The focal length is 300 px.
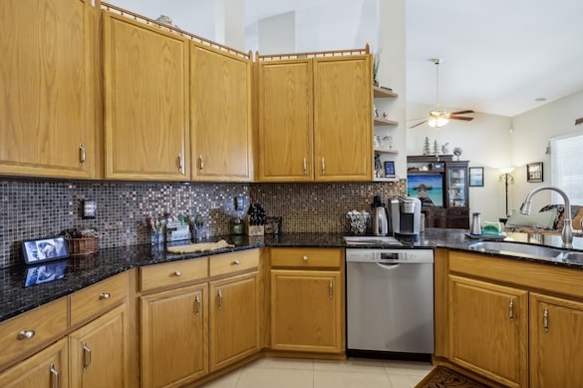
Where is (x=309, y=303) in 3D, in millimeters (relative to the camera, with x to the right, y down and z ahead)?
(134, 826, 2290)

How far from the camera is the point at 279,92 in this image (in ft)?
8.58

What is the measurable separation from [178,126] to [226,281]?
113cm

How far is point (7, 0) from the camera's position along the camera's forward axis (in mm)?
1271

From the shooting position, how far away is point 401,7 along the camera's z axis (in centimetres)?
293

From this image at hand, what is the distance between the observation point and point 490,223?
251 centimetres

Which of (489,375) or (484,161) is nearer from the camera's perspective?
(489,375)

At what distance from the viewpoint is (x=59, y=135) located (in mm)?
1517

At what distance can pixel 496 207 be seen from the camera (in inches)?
289

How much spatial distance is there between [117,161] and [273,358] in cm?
182

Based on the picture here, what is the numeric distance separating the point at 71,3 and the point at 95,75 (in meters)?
0.36

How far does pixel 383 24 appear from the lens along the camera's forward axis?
2.94 meters

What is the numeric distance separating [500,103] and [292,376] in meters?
7.09

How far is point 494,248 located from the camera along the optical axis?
236 cm

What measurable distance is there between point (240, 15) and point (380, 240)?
245cm

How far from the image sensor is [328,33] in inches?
208

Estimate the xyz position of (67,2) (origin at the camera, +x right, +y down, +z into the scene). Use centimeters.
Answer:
(-117, -99, 157)

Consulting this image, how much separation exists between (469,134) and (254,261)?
7.21 m

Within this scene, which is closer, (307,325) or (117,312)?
(117,312)

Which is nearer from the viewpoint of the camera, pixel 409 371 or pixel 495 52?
pixel 409 371

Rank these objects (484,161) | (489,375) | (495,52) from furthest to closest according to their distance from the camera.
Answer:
(484,161) > (495,52) > (489,375)

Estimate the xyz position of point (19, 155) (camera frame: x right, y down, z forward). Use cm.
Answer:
(-120, -17, 132)

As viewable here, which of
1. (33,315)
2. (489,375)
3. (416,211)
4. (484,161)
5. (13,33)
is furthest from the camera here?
(484,161)
